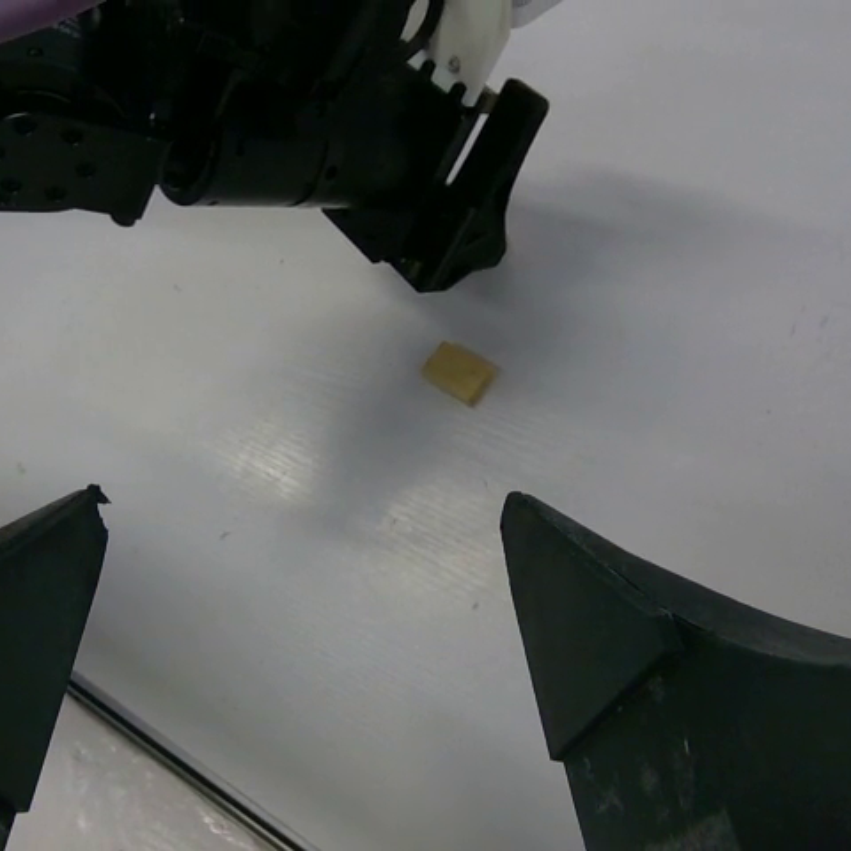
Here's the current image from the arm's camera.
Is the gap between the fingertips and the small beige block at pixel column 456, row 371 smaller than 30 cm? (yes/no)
Yes
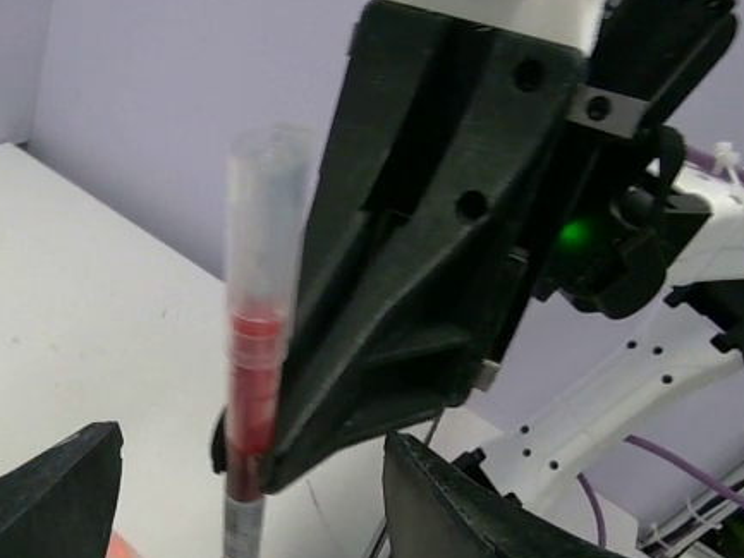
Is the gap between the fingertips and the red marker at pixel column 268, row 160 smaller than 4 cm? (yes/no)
No
